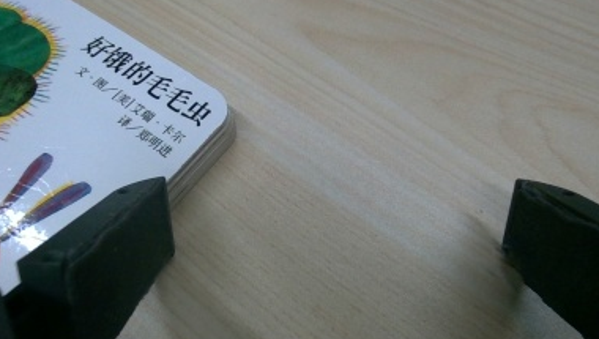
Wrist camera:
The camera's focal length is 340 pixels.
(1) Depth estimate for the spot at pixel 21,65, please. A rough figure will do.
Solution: The depth is 112 millimetres.
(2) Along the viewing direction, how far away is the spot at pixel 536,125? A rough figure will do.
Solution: About 115 millimetres from the camera.
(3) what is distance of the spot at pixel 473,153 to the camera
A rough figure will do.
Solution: It's roughly 111 millimetres from the lens.
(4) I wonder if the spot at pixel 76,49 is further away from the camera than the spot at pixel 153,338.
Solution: Yes
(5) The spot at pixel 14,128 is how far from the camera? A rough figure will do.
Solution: The camera is 101 millimetres from the spot at pixel 14,128.
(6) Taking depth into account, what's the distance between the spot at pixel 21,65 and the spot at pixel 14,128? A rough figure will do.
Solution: I'd say 25 millimetres.
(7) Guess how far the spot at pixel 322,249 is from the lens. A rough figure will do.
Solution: I'd estimate 98 millimetres.
